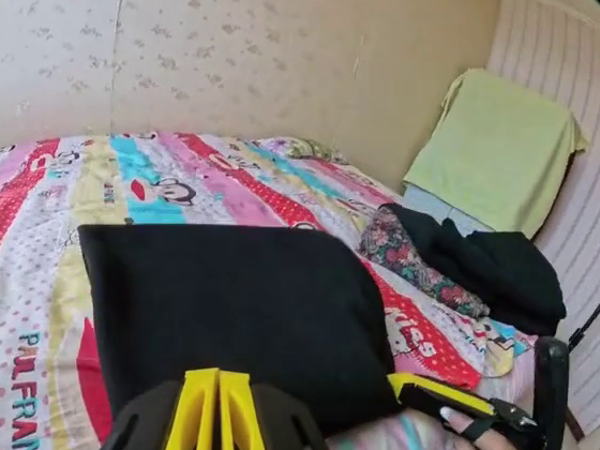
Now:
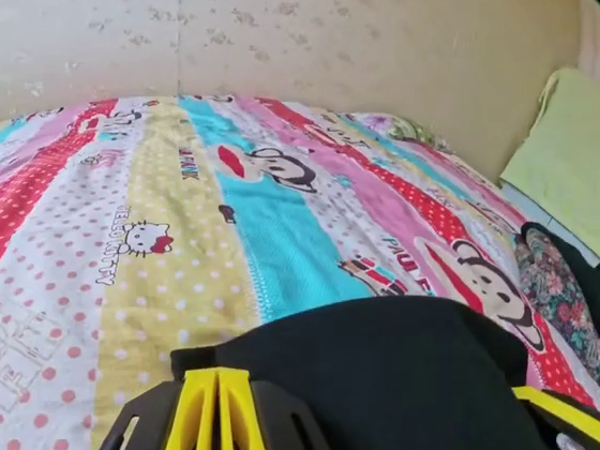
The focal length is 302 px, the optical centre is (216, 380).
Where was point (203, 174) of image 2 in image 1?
[117, 200]
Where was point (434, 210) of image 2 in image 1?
[287, 206]
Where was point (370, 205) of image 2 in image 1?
[233, 209]
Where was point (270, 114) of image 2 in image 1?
[184, 147]
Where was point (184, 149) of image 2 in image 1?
[108, 183]
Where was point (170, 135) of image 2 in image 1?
[100, 173]
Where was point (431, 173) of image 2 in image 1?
[312, 181]
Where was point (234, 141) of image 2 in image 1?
[145, 175]
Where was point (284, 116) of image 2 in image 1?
[195, 148]
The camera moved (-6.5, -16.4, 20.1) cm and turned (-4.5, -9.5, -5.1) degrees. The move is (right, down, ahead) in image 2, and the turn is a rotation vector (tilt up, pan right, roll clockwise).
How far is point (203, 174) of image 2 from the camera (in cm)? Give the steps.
Same point in image 1: (117, 200)
Lens distortion: too large to triangulate
Estimated depth ≈ 37.3 cm
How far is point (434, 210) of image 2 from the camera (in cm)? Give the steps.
Same point in image 1: (287, 206)
Lens distortion: too large to triangulate
Estimated depth ≈ 42.2 cm
